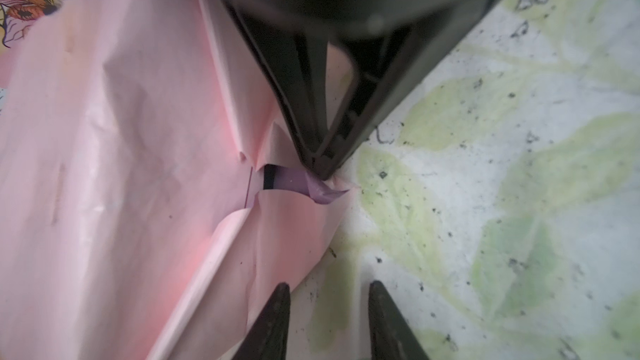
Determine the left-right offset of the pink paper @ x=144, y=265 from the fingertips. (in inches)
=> It's 2.1 in left.
